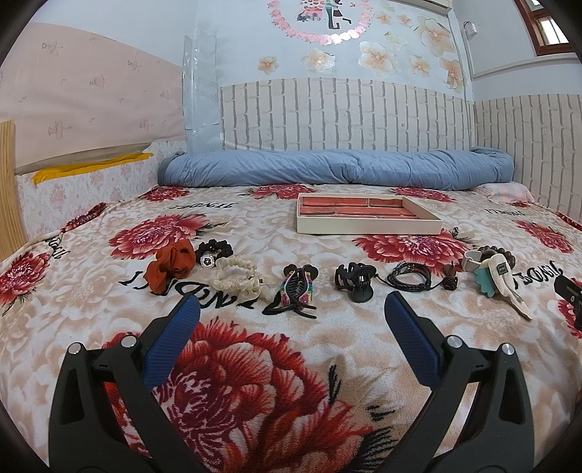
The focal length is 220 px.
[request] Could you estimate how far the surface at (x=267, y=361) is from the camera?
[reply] Close to 175 mm.
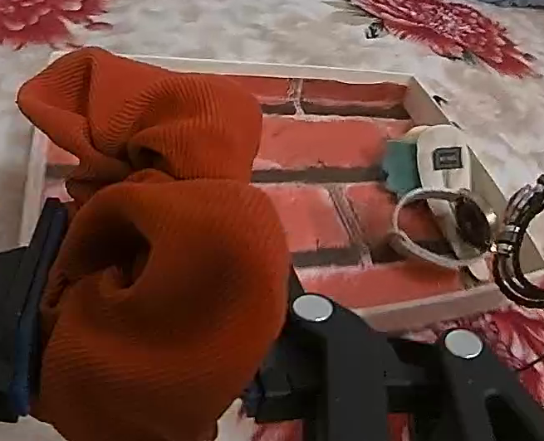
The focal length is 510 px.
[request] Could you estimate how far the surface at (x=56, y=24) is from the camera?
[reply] Close to 458 mm.
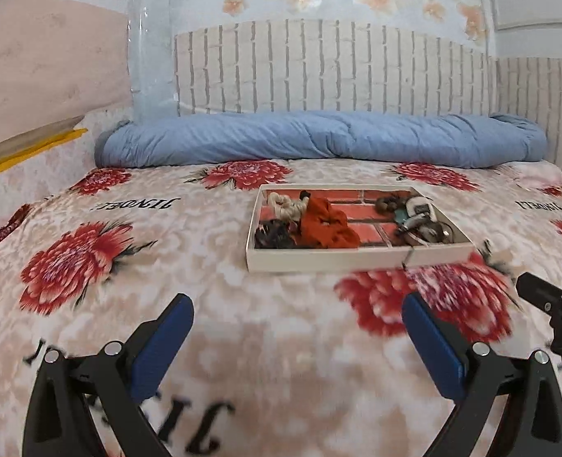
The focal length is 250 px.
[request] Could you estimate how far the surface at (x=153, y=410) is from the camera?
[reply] Close to 156 mm.
